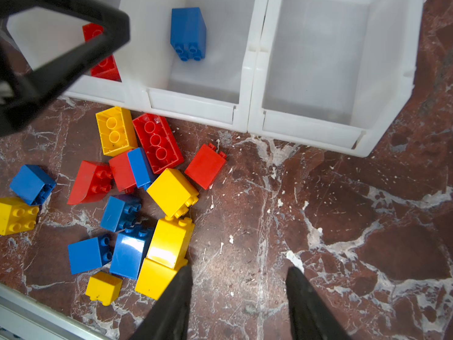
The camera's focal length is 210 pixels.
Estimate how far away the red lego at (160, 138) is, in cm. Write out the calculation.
True span ≈ 3.6 cm
Edges: (143, 147), (172, 134)
Apparent span = sqrt((172 - 143)^2 + (147 - 134)^2) = 32 px
Distance = focal length * true span / apparent span = 210 * 3.6 / 32 = 23.6 cm
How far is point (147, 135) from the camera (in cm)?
24.2
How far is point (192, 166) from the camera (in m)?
0.23
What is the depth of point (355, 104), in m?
0.23
